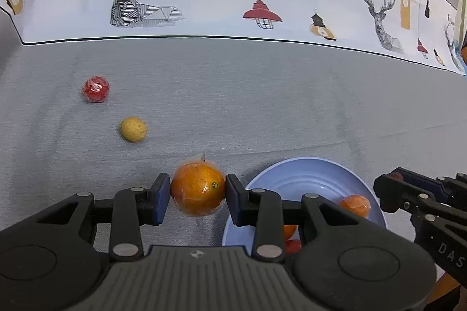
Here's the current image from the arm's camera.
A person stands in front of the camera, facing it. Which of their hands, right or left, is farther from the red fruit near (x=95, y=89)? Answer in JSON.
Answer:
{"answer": "left"}
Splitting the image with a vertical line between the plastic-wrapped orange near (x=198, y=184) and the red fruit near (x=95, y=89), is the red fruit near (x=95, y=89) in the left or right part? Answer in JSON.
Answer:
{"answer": "left"}
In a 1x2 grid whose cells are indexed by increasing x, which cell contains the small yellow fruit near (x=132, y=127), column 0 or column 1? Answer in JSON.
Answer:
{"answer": "column 0"}
